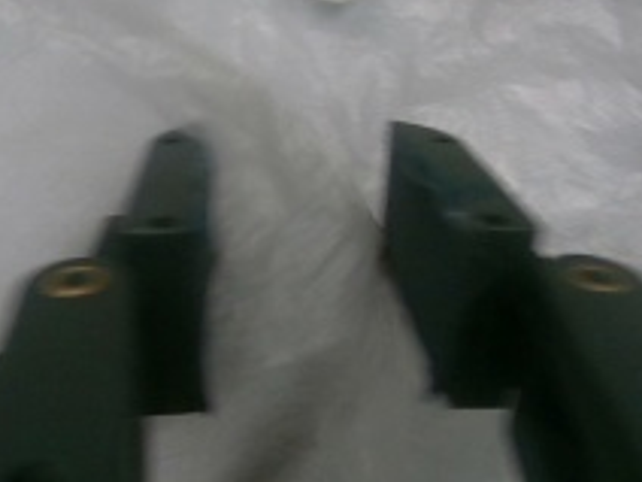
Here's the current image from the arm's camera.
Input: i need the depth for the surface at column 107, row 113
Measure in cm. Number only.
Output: 11.4
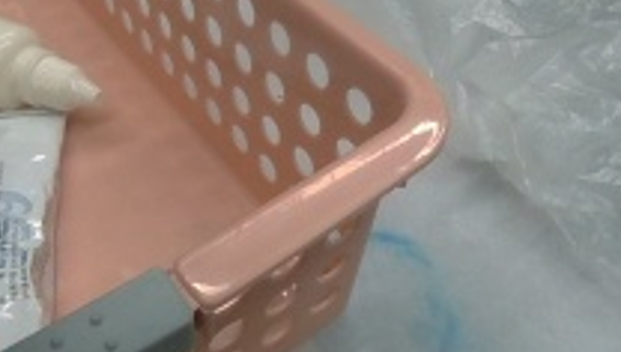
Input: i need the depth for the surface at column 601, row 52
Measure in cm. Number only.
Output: 28.1
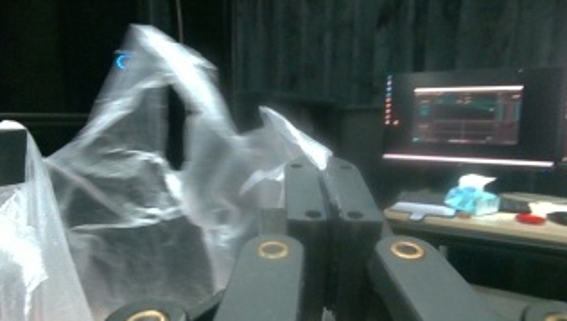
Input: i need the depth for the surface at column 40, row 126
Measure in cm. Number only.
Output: 110.8
